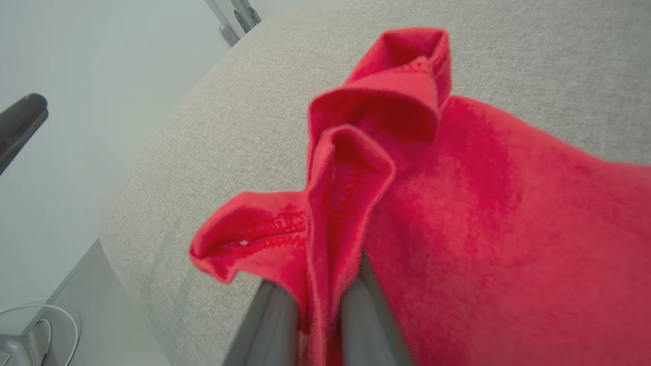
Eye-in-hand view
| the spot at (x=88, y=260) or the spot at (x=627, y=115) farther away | The spot at (x=88, y=260). |
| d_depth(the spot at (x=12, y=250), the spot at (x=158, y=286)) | 17.1 inches. |
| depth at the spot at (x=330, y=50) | 12.6 inches. |
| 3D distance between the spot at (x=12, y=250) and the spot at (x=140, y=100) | 21.2 inches. |
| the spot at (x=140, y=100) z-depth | 33.8 inches. |
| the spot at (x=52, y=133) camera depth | 28.3 inches. |
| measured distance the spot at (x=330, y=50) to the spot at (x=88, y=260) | 38.5 inches. |
